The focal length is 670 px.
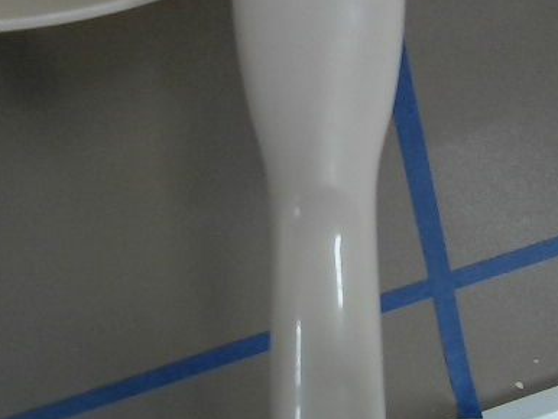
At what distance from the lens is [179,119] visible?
24.4 centimetres

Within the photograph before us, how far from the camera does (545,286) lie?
11.91 inches

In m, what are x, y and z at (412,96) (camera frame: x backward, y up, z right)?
(-0.254, 0.043, 0.051)

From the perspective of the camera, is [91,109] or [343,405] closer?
[343,405]

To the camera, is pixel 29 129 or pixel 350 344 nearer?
pixel 350 344

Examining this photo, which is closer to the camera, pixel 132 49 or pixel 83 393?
pixel 132 49

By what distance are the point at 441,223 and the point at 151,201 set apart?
0.120m

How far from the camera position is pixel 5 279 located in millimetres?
262

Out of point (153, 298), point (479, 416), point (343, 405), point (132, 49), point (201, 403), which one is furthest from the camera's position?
point (479, 416)

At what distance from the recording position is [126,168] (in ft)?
0.819

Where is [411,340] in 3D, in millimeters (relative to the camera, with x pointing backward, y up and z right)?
(-304, -59, 59)

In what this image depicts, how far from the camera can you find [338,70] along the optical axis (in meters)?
0.129

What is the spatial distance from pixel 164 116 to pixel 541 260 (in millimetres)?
175

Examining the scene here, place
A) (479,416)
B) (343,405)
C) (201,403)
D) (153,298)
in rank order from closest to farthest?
1. (343,405)
2. (153,298)
3. (201,403)
4. (479,416)

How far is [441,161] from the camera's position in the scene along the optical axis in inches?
10.54

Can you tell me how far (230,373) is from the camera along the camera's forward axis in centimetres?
29.8

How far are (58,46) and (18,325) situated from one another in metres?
0.116

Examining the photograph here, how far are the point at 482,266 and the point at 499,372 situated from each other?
6.0 cm

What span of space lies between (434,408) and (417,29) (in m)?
0.181

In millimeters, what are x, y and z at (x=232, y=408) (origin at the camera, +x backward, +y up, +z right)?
(-306, -90, -21)

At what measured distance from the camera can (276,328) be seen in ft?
0.439

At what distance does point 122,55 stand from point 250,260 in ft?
0.318

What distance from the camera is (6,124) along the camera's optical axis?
23.6cm
